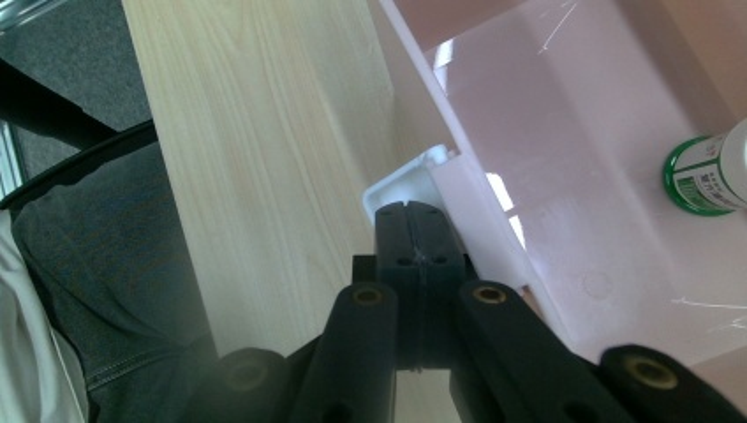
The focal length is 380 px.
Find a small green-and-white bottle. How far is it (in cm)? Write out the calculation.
Location: (705, 173)
Edges: (704, 136), (704, 215)
Apparent size = 215 − 136 = 79 px
True size ≈ 3.6 cm
Distance = focal length × true size / apparent size = 380 × 3.6 / 79 = 17.3 cm
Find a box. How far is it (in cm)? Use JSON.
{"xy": [573, 219], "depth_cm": 19.8}
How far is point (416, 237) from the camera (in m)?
0.092
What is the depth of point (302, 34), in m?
0.235
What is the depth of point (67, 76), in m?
1.025
